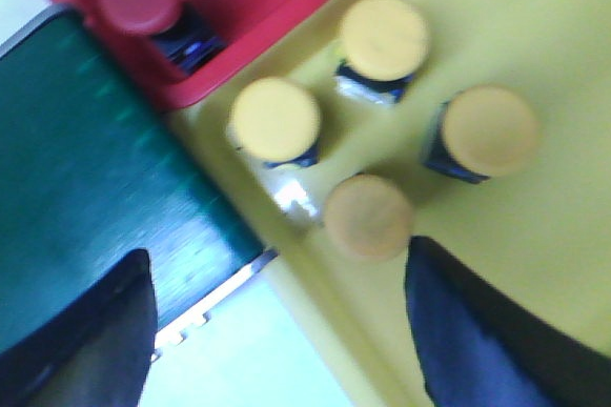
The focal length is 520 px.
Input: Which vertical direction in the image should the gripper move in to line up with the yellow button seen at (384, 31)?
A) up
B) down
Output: A)
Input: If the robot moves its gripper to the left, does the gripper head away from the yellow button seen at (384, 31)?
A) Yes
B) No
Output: A)
